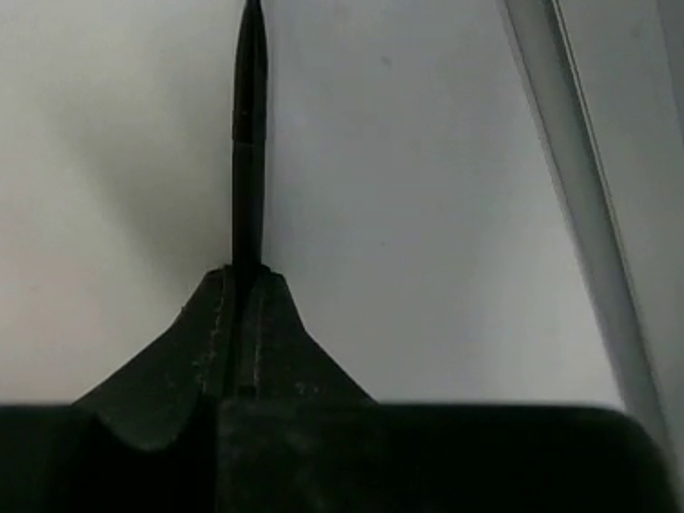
Query: For this photo, is the spot at (207, 267) or the spot at (207, 318) closer to the camera?
Result: spot at (207, 318)
Query: Determine whether the spot at (298, 359) or the spot at (39, 115) is closer to the camera.
Result: spot at (298, 359)
Query: What's the camera depth reading for the spot at (659, 207)? (Unit: centimetres) No need to be exact. Digits only.
Result: 16
Query: Compare the depth of the spot at (472, 136) and the spot at (167, 432). Which is farther?
Result: spot at (472, 136)
Query: Give me the direct distance from the spot at (167, 432) to the spot at (207, 267). (Unit: centimetres) No need to be exact. Digits only.
Result: 9
Query: What's the 3D distance the spot at (659, 207) to the spot at (472, 136)? (Unit: centimetres) No need to be exact. Digits only.
Result: 5
